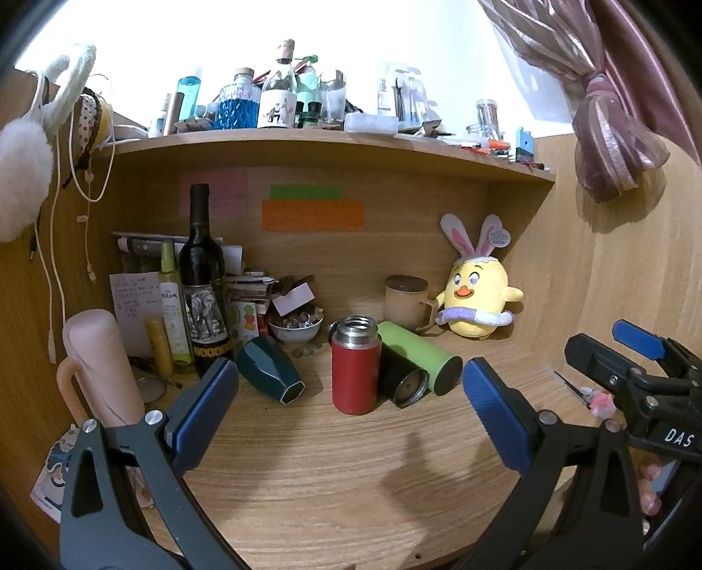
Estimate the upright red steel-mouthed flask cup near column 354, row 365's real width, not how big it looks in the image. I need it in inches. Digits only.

2.3

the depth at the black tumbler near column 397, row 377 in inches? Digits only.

13.1

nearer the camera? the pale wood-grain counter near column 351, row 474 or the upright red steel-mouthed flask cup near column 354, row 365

pale wood-grain counter

